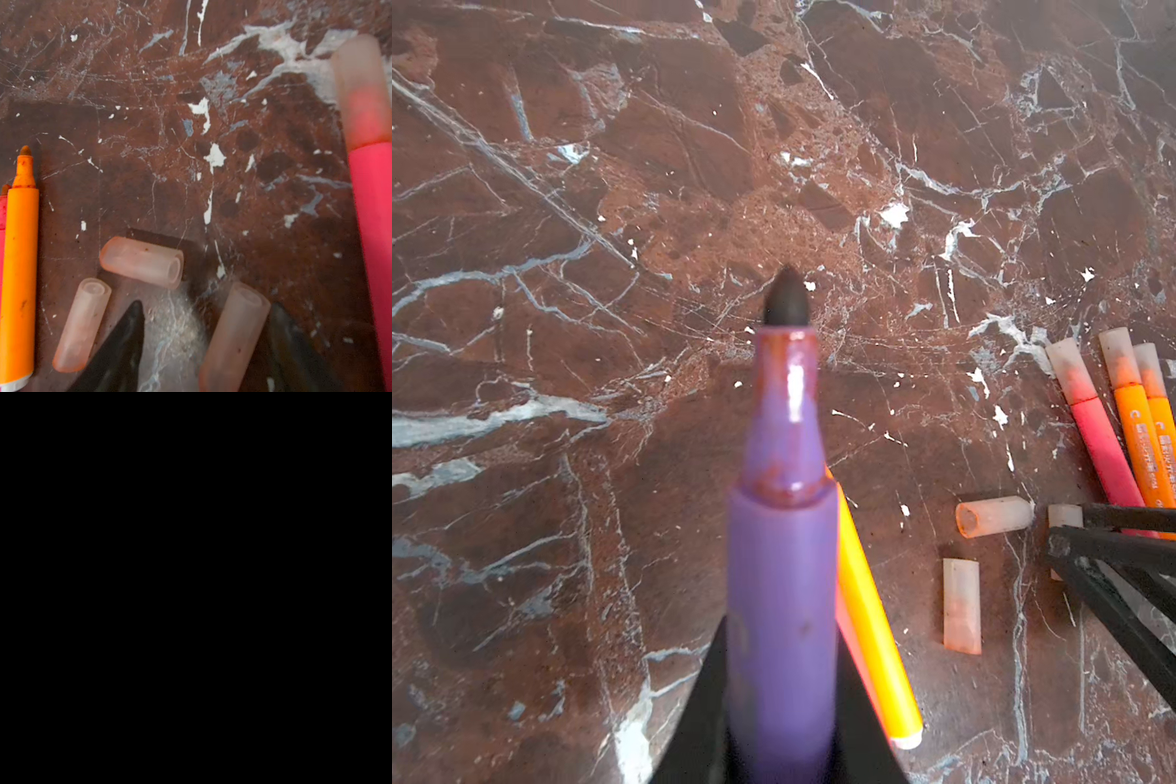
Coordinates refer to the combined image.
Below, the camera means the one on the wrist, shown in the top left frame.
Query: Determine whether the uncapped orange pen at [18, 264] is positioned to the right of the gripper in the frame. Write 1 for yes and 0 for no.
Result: 0
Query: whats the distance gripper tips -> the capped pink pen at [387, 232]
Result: Approximately 6.8 cm.
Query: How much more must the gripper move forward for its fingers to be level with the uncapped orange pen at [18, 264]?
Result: Approximately 4.2 cm.
